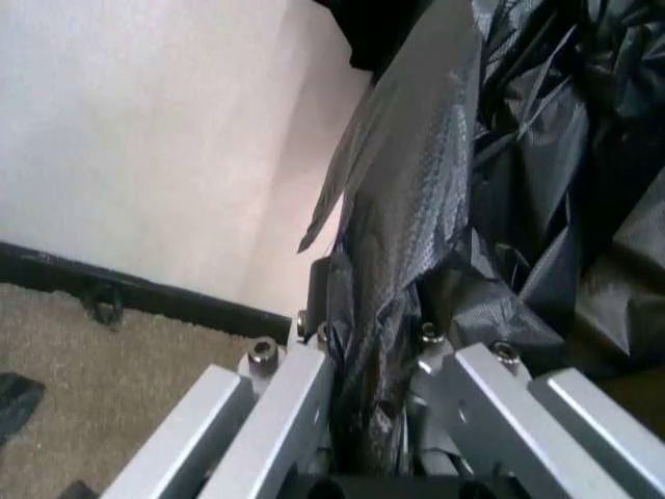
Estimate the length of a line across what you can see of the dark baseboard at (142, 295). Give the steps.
True span ≈ 4.0 cm
Edge pixels: (139, 309), (146, 280)
Span in pixels = √((146 - 139)² + (309 - 280)²) = 30 px
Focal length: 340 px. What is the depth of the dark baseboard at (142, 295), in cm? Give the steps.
Depth = focal length × true span / span in pixels = 340 × 4.0 / 30 = 45.3 cm
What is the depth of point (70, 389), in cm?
40.5
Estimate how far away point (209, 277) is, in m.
0.49
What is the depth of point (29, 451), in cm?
36.0
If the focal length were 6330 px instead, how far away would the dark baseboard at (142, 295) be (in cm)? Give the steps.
Depth = focal length × true span / span in pixels = 6330 × 4.0 / 30 = 844.0 cm
